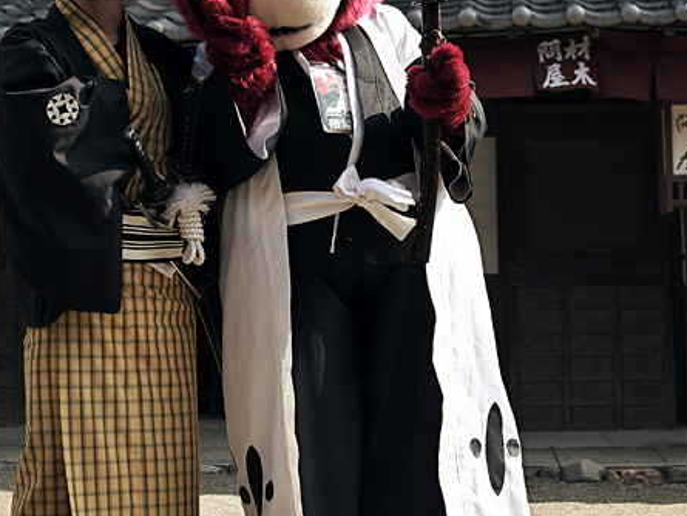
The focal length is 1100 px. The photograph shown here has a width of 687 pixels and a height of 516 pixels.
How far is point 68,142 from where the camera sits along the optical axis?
2.66 metres

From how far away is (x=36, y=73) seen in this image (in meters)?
2.72

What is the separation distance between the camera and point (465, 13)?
637cm

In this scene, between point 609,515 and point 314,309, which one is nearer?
point 314,309

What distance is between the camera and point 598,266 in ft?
27.1

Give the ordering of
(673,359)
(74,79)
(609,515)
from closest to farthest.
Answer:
1. (74,79)
2. (609,515)
3. (673,359)

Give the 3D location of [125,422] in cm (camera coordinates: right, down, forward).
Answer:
(-55, 41, 280)

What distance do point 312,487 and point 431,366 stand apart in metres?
0.43

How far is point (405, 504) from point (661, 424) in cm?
587

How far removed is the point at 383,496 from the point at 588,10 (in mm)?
4403

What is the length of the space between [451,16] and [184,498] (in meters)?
4.23

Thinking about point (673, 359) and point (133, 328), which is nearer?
point (133, 328)

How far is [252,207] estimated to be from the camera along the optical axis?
2.96 m

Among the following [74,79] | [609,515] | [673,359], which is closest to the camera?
[74,79]

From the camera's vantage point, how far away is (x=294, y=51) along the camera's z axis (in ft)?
9.93

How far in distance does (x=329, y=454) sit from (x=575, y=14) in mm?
4277

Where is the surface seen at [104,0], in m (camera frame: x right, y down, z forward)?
(-0.66, -0.71, 2.99)

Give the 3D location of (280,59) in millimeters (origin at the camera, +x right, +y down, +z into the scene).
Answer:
(-177, -556, 3036)

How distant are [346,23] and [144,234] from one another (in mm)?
828

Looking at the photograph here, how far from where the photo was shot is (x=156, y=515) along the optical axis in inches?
110

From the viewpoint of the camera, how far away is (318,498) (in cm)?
279

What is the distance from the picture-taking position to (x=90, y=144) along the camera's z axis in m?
2.70

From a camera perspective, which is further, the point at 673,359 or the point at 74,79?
the point at 673,359
